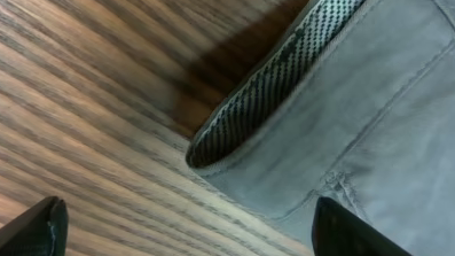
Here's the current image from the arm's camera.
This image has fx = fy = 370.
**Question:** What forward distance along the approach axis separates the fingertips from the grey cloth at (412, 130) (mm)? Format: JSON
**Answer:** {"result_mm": 45}

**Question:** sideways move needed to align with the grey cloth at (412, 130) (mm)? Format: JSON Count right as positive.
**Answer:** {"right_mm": 82}

